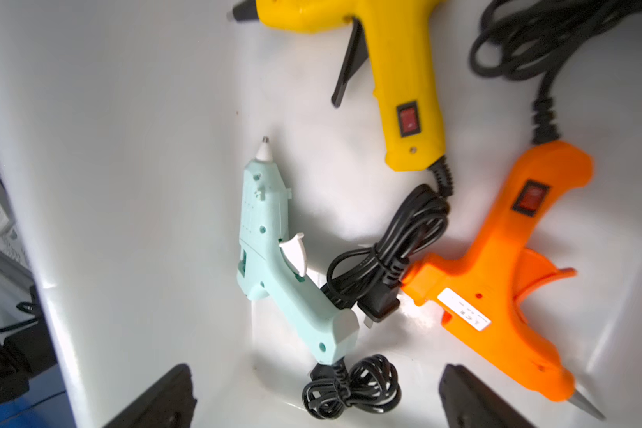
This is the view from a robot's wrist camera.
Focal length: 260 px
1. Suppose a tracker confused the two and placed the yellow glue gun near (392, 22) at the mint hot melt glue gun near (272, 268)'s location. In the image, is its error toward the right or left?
left
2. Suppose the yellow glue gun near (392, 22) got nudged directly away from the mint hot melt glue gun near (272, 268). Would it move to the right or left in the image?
right
